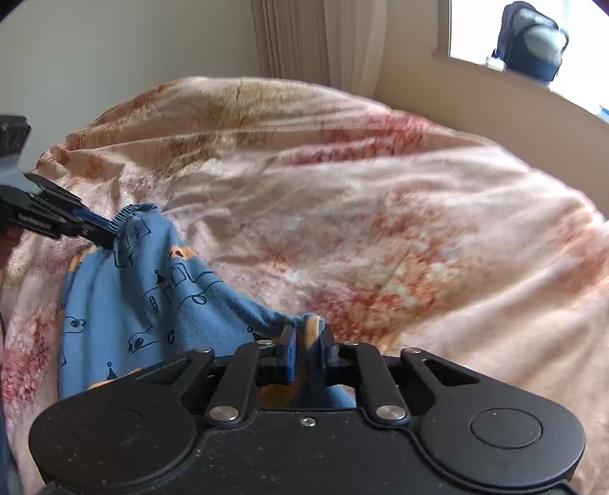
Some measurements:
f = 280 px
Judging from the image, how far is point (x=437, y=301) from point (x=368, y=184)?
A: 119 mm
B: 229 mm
A
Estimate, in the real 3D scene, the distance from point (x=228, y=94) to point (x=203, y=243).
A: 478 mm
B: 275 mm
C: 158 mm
B
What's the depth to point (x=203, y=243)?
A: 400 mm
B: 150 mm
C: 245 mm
C
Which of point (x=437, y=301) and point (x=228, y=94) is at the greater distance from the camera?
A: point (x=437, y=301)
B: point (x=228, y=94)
B
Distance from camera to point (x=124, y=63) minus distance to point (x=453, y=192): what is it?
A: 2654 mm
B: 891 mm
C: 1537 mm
B
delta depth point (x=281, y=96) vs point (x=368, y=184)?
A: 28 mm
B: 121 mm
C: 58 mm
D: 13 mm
B
